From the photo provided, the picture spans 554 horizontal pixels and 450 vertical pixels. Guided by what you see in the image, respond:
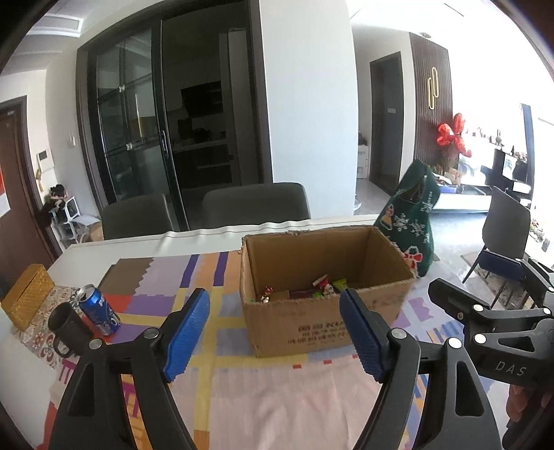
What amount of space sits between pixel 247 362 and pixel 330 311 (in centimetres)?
17.2

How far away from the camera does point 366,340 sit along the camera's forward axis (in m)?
0.081

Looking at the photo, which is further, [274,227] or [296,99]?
[296,99]

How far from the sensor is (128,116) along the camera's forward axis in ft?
3.792

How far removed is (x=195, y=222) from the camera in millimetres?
2324

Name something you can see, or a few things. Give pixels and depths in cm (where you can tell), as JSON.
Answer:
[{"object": "dark mug", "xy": [69, 327]}, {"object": "blue Pepsi can", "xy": [99, 308], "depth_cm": 29.5}, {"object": "dark chair", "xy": [505, 225]}, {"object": "yellow woven box", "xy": [26, 299]}, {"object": "open cardboard box", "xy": [301, 329], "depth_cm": 25.9}]

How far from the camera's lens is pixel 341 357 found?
294mm

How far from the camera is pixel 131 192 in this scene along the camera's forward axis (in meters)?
1.490

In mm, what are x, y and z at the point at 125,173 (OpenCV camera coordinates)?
(-1237, -515, 1392)

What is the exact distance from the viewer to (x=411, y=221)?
0.379 metres

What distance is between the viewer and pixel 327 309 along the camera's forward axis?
23.8cm

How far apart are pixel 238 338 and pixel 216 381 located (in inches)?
3.62

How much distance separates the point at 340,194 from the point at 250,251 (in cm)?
127.4

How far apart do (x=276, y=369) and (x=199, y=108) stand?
3.551 meters

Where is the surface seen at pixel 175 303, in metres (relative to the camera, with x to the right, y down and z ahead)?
(-0.220, 0.151, 0.417)

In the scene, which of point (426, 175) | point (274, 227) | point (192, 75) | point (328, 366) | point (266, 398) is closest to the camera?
point (266, 398)

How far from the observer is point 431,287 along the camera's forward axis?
11.6 cm

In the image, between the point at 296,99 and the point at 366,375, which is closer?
the point at 366,375
